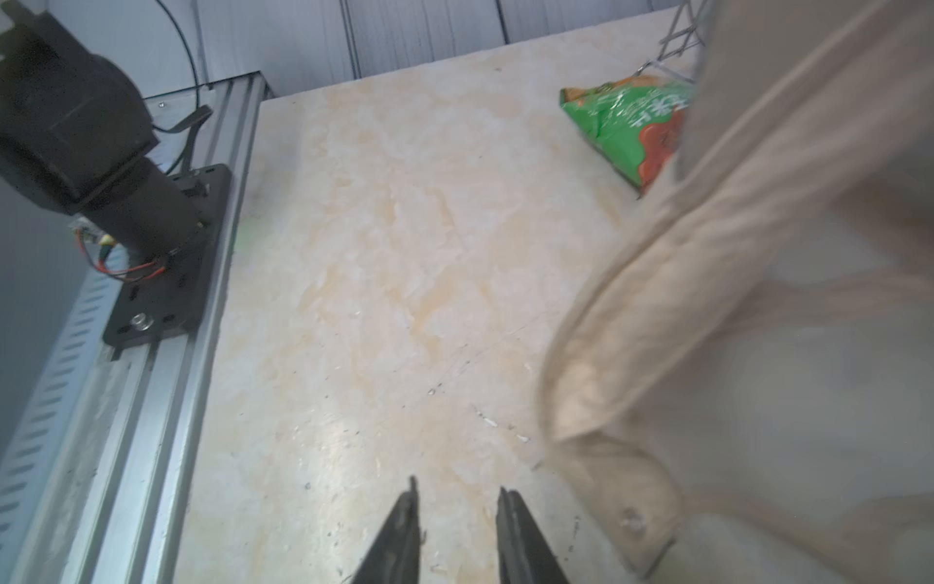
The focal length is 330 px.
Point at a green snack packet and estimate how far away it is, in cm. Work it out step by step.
Location: (627, 114)
Opposite edges: (596, 147), (665, 78)
Apparent span = √((665 - 596)² + (147 - 78)²) = 98 px
Actual span ≈ 7.9 cm
Distance = focal length × actual span / apparent span = 330 × 7.9 / 98 = 26.6 cm
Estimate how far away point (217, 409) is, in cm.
22.4
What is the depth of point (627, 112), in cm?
26.6
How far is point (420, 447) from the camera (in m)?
0.20
